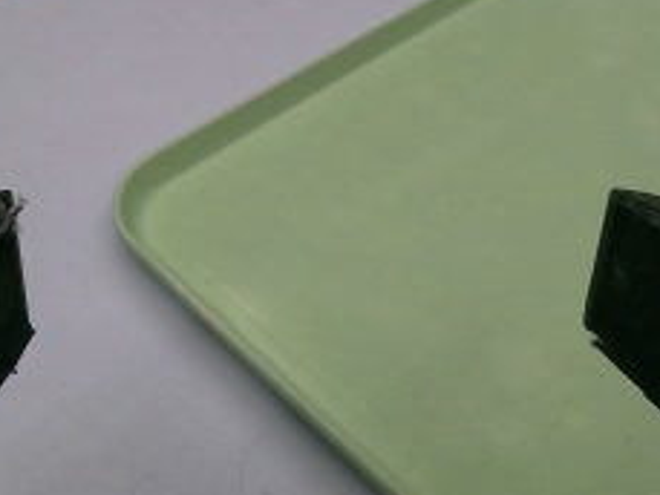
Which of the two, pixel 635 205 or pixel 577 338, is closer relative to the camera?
pixel 635 205

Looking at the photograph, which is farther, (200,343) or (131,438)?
(200,343)

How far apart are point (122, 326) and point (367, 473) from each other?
92mm

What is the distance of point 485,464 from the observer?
0.571 feet

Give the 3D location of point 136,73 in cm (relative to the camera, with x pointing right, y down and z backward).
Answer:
(-9.9, -8.9, -30.7)

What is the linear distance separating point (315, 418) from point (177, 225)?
96 mm

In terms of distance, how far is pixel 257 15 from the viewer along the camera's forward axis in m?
0.348

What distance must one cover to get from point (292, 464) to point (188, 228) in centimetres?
9.7

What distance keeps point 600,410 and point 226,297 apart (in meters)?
0.116

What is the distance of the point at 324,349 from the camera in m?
0.197

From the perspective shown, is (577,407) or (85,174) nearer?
(577,407)

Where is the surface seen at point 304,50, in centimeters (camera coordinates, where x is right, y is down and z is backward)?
(-1.4, -10.3, -32.3)

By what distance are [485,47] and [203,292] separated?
0.200 m

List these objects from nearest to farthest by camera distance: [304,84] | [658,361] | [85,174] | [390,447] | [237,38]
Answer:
1. [658,361]
2. [390,447]
3. [85,174]
4. [304,84]
5. [237,38]

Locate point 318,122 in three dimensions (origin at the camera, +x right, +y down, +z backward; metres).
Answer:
(-0.006, -0.055, -0.275)

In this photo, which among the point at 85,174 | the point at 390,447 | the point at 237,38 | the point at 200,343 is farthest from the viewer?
the point at 237,38

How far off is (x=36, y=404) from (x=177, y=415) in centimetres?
4.3

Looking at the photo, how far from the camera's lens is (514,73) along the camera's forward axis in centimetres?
30.3

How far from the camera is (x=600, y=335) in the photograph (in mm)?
101

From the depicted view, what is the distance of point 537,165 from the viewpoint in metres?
0.258

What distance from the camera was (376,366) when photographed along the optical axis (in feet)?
0.634

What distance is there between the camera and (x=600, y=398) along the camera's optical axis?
0.189m

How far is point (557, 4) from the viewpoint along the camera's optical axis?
0.351 meters
